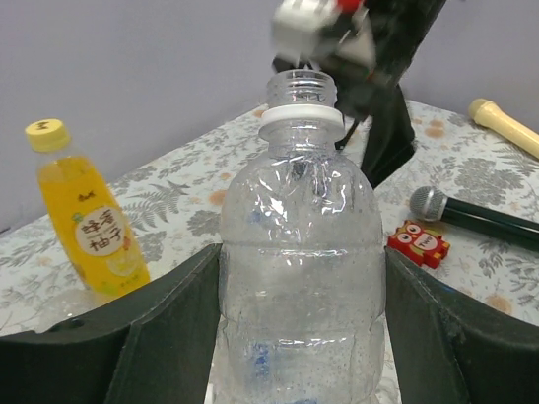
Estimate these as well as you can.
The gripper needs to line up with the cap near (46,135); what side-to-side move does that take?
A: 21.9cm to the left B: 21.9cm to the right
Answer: A
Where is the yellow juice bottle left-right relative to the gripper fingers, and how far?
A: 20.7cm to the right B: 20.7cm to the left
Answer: B
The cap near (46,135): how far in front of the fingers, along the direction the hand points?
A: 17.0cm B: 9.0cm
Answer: A
